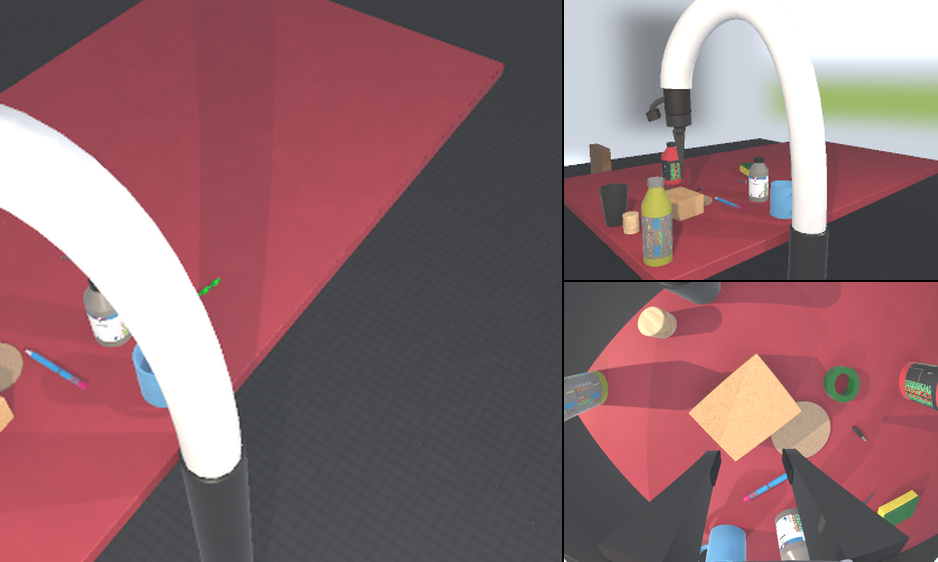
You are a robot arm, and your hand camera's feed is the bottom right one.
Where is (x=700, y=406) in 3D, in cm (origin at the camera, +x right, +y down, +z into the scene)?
(-5.4, -1.7, 20.1)

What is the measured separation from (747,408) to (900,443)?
0.305 metres

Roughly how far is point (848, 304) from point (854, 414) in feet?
0.537

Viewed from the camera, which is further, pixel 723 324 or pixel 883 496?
pixel 883 496

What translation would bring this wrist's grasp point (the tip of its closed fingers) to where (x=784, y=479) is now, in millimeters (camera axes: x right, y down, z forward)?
(51, 67, 160)

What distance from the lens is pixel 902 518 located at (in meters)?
0.320

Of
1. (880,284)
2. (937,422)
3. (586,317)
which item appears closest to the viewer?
(880,284)

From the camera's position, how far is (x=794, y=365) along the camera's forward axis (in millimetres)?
239

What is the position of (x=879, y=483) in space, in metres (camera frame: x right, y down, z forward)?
(0.259, 0.124, 0.314)

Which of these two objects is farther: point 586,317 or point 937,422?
point 586,317

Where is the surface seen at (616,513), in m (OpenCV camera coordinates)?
(-1.403, 0.952, 1.496)

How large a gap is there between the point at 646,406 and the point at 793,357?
0.218m

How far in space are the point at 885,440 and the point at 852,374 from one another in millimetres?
153

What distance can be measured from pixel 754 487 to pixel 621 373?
275 mm

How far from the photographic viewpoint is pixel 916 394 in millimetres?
213

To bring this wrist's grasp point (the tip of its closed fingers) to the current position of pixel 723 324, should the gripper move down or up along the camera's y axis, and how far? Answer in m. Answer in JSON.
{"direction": "up", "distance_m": 0.146}

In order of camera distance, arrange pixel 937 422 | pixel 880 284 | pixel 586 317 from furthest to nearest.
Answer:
pixel 586 317 → pixel 937 422 → pixel 880 284

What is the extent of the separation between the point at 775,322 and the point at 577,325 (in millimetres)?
1654

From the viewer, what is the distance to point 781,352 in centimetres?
23.4

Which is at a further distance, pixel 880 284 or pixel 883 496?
pixel 883 496

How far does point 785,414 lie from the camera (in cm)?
20.7

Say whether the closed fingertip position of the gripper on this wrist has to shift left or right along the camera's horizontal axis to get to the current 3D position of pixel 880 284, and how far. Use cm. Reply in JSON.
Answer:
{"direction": "right", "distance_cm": 20.0}

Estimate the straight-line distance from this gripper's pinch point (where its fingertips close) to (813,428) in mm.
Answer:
166

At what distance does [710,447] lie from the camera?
0.275 m

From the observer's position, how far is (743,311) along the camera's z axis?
0.214m

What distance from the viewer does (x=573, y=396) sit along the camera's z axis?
0.539 ft

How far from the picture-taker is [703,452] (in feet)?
0.909
